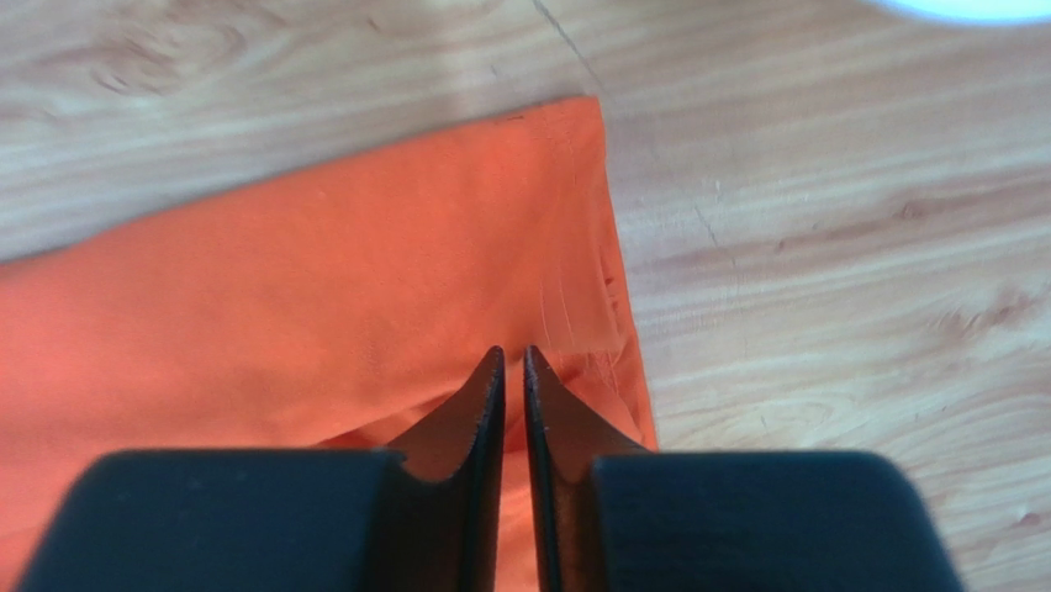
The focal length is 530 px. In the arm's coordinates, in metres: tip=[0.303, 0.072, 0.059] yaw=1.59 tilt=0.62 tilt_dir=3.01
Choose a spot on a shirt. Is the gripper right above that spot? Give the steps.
Shirt: pixel (309, 321)
Going straight down, the gripper lands at: (504, 307)
Offset right in the image ≈ -0.070 m
Offset up in the image ≈ -0.004 m
Image right, in the arm's axes = (cos(yaw), sin(yaw)) = (cos(1.59), sin(1.59)) = (-0.019, 1.000)
Image up, in the arm's axes = (-sin(yaw), cos(yaw)) = (-1.000, -0.019)
Move = offset right × image right + offset up × image up = -0.070 × (-0.019, 1.000) + (-0.004) × (-1.000, -0.019) = (0.005, -0.070) m
Target = tip + move = (0.303, 0.072) + (0.005, -0.070) = (0.308, 0.002) m
Length of the move = √(0.005² + (-0.070)²) = 0.070 m
Lined up (within 0.02 m)? 0.070 ≥ 0.02, so no
